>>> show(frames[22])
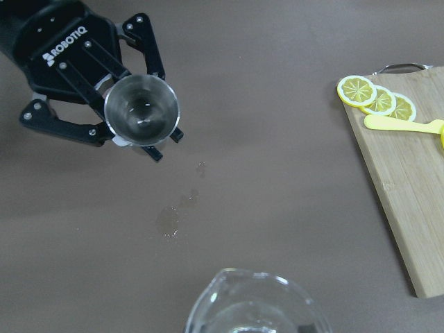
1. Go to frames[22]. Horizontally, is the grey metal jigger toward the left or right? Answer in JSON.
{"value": "left"}
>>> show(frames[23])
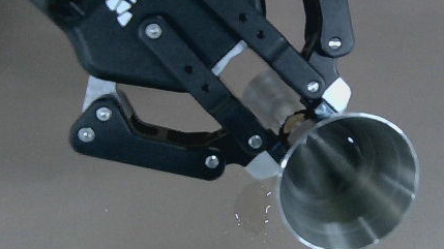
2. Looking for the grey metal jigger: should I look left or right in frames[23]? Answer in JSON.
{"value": "right"}
